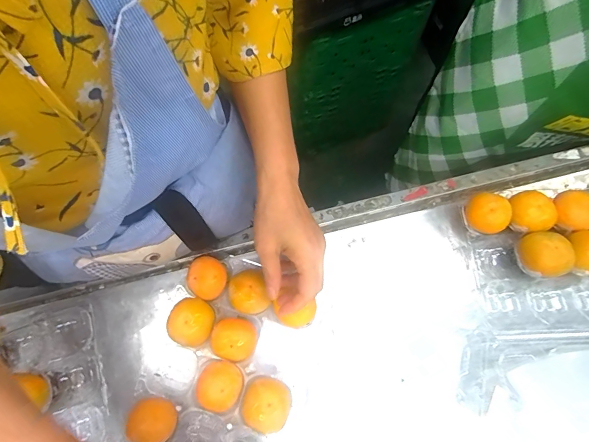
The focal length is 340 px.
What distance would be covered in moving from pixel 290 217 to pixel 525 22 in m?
0.345

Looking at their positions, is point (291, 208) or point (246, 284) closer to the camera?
point (291, 208)

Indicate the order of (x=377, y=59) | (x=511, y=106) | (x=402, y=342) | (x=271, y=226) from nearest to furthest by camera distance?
(x=271, y=226) → (x=402, y=342) → (x=511, y=106) → (x=377, y=59)

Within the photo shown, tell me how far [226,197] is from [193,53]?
161 mm

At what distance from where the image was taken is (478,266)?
0.428 meters

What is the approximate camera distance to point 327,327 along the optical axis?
39.6cm

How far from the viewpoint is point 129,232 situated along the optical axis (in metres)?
0.308

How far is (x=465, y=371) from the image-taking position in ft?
1.233

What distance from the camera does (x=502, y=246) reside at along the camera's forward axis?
0.425 meters

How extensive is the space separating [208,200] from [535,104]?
0.413 m

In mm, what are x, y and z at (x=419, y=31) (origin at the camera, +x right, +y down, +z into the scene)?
(385, -591, 1075)

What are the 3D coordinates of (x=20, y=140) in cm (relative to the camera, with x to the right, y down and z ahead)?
(-14.4, -4.2, 17.1)

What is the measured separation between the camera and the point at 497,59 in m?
0.422

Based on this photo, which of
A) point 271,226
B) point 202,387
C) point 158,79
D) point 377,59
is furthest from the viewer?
point 377,59

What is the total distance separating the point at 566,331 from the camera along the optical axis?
388 mm

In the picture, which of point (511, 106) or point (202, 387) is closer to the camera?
point (202, 387)

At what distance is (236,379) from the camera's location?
1.162 feet

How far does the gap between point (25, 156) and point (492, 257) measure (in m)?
0.467

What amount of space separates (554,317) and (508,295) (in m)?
0.053

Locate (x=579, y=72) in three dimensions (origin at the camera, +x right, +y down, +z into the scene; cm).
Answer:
(31.5, -16.4, 39.0)

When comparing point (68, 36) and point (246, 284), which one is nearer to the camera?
point (68, 36)

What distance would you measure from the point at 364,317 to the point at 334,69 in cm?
86.0

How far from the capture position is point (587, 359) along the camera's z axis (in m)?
0.377
